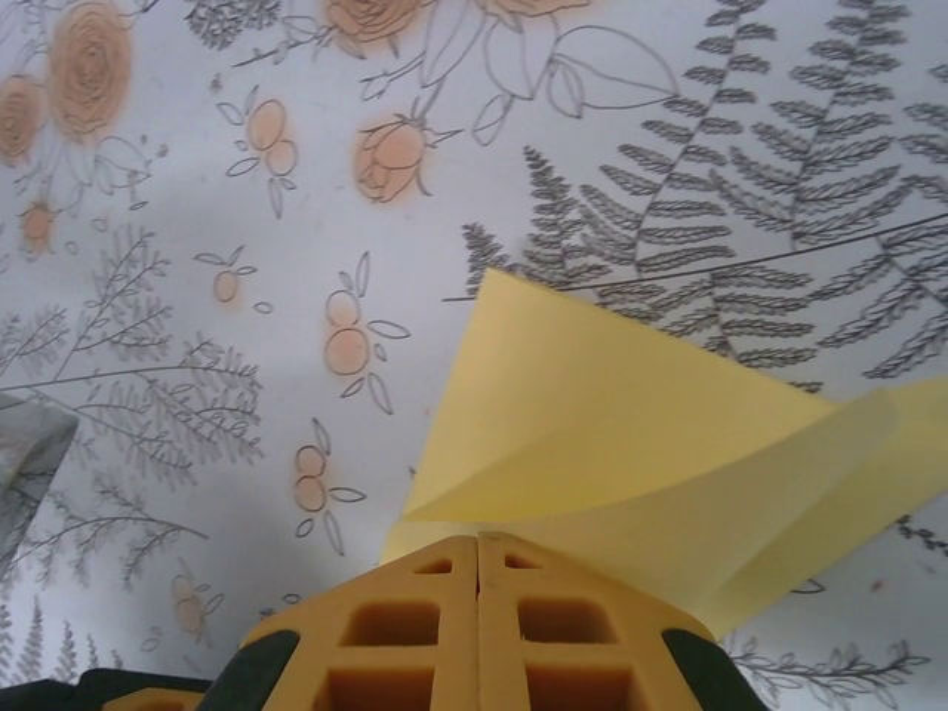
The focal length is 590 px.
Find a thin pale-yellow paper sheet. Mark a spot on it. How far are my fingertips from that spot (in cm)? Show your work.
Where the fingertips would meet: at (479, 567), depth: about 9.4 cm
Thin pale-yellow paper sheet: at (616, 445), depth: about 10.7 cm
Forward = object depth - fingertip depth = 10.7 - 9.4 = 1.3 cm
Right of the fingertips: about 2.5 cm
Down from the fingertips: about -1.7 cm
Distance = sqrt(forward^2 + right^2 + down^2) = sqrt(1.3^2 + 2.5^2 + (-1.7)^2) = 3.3 cm
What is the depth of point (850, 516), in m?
0.09
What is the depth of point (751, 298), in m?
0.10
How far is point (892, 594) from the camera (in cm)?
9.1
